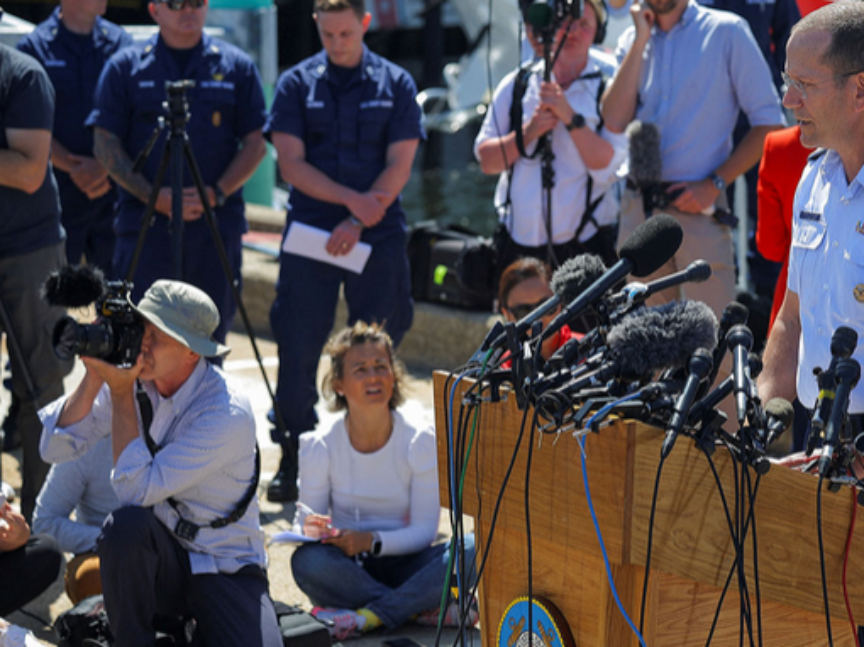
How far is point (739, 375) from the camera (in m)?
5.937
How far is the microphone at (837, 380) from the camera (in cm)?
605.5
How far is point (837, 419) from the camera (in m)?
5.961
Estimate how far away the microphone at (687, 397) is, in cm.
592.2
